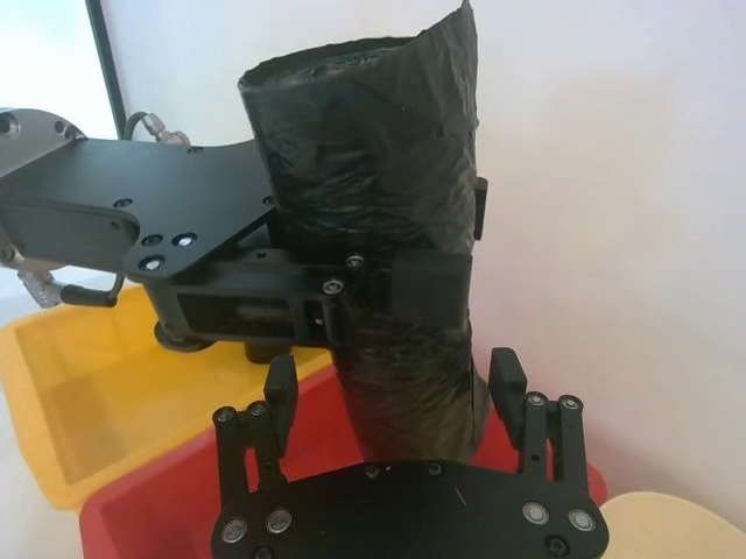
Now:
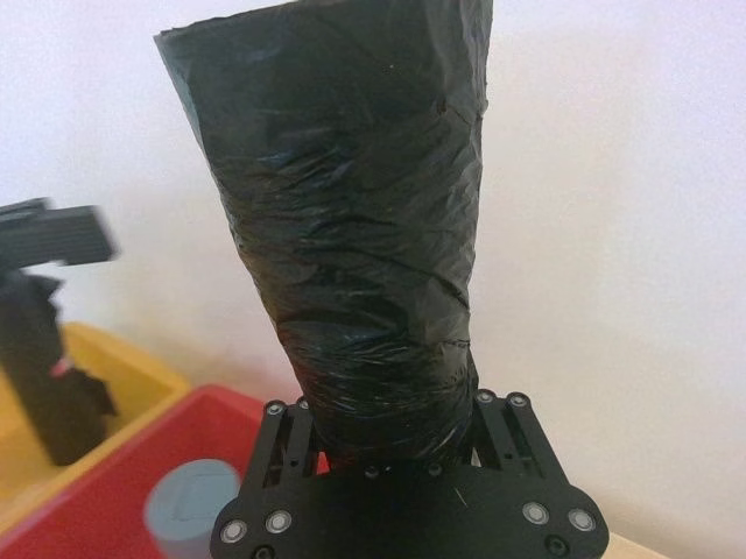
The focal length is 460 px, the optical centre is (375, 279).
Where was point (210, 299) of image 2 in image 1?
hidden
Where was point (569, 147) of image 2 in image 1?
out of view
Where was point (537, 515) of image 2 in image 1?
on the gripper
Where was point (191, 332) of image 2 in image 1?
hidden
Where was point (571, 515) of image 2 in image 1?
on the gripper
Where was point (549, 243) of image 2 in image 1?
out of view
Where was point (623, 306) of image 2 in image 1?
out of view
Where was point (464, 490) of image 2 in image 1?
on the gripper
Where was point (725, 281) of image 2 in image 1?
out of view
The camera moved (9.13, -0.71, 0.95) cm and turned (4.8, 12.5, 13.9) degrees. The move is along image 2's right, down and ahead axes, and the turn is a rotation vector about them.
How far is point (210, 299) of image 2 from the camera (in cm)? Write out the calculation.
Same point in image 1: hidden, so can't triangulate
Depth ≈ 36.0 cm
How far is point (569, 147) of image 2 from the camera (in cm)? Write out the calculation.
Same point in image 1: out of view, so can't triangulate
Depth ≈ 17.7 cm
